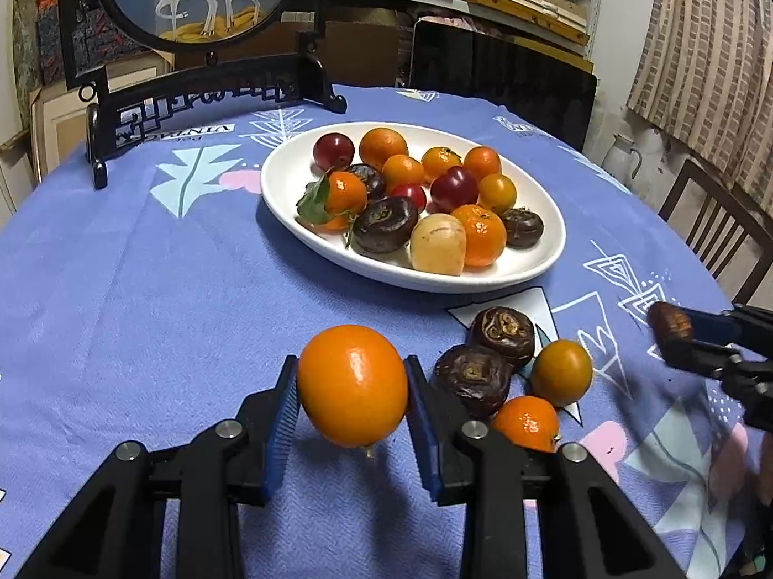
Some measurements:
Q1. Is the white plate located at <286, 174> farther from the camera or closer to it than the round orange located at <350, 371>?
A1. farther

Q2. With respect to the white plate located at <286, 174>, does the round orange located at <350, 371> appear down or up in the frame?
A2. down

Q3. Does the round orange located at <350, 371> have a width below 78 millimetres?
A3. yes

